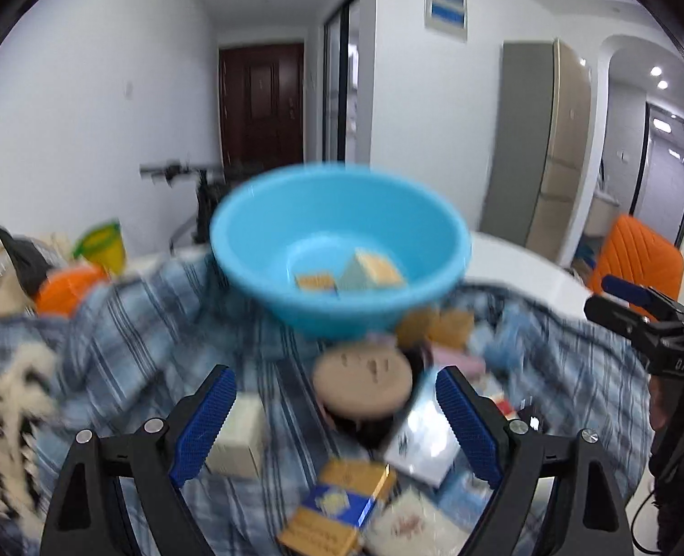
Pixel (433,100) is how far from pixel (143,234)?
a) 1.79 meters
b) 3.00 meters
a)
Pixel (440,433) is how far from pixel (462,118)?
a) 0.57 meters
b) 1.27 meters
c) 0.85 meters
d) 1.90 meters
d)
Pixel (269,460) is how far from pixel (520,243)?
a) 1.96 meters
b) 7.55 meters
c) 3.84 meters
a)
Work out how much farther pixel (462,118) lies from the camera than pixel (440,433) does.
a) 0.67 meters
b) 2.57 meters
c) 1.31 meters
c)
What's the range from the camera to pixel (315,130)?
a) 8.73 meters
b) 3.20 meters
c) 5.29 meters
b)
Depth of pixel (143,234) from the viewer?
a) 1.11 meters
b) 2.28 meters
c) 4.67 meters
a)
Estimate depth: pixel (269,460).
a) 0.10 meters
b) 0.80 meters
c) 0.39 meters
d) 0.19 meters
d)
